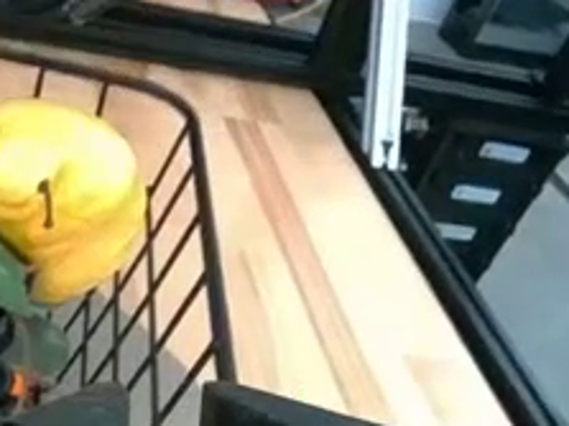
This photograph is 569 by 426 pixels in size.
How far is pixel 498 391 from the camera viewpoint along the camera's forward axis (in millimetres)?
464

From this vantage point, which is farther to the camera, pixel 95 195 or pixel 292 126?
pixel 292 126

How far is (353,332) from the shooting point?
1.505 feet

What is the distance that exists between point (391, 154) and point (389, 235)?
0.098 meters

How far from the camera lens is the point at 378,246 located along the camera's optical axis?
54.2 cm

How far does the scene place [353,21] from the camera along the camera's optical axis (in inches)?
26.87

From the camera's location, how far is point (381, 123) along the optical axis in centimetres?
64.2

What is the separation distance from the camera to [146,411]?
348 millimetres

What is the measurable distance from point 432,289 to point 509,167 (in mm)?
299

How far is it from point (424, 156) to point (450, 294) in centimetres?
26.4

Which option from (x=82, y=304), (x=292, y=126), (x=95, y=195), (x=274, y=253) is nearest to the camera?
(x=95, y=195)

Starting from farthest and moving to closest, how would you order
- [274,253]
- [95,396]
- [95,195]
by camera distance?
[274,253] > [95,195] > [95,396]

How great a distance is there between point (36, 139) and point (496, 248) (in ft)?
2.175

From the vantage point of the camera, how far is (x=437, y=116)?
0.751 meters

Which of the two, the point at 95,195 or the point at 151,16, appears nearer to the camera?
the point at 95,195

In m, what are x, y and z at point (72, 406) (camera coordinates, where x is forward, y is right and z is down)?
(0.087, -0.023, 0.021)

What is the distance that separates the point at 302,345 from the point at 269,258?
71mm

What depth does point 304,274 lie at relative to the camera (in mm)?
489

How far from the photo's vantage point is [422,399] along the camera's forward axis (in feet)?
1.421

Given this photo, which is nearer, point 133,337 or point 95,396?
point 95,396

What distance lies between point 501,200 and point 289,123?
26.3 centimetres

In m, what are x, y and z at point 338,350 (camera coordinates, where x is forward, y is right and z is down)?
(0.441, 0.026, 0.072)

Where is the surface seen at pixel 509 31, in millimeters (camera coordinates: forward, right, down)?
(3750, 883, -732)
